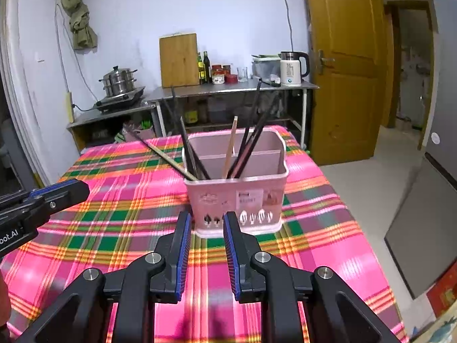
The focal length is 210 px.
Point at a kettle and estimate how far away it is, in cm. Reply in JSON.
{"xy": [291, 65], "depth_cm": 113.2}
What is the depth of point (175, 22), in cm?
137.4
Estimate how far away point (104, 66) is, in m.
1.533
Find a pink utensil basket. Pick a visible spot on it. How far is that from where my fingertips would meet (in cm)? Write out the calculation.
Where the fingertips would meet: at (207, 224), depth ≈ 12.9 cm
Pink utensil basket: at (255, 195), depth ≈ 28.2 cm
Forward = object depth − fingertip depth = 28.2 − 12.9 = 15.3 cm
Right of the fingertips ≈ 6.9 cm
Down from the fingertips ≈ 0.3 cm
Total distance = √(forward² + right² + down²) = √(15.3² + 6.9² + 0.3²) = 16.8 cm
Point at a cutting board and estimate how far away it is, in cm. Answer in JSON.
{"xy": [179, 69], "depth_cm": 153.1}
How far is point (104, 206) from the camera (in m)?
0.425
